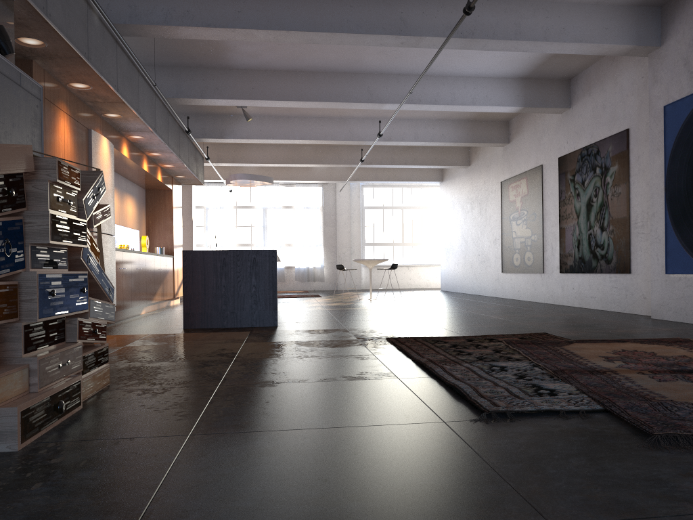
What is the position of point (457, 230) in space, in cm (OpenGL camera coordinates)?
(249, 125, -1755)

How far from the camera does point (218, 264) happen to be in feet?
24.2

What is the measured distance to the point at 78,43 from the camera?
547cm

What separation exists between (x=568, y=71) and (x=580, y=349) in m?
6.85

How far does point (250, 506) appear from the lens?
174 cm

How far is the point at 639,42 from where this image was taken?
7.56m

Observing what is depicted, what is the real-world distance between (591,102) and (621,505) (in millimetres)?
9235

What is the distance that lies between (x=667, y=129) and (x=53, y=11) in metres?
6.81

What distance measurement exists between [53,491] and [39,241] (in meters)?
1.30

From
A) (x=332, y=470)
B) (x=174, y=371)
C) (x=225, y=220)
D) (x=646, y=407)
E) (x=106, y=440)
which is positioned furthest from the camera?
(x=225, y=220)

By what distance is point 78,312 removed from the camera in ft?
10.6

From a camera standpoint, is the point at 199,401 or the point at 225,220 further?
the point at 225,220

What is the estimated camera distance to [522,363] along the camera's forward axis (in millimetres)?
4147

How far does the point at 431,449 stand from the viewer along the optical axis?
7.47ft

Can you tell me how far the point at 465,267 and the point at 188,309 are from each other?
34.8 ft

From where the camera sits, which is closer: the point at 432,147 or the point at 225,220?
the point at 432,147

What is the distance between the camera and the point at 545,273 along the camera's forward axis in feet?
38.1

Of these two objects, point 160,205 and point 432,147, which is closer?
point 160,205

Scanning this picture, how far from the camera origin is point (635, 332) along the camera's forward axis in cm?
619

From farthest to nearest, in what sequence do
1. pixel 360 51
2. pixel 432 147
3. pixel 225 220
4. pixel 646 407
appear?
1. pixel 225 220
2. pixel 432 147
3. pixel 360 51
4. pixel 646 407

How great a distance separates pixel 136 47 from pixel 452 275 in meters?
11.6

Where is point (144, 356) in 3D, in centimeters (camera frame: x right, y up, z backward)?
(-187, -69, -494)

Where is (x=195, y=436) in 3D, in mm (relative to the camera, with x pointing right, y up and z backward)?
(-735, -681, -2502)
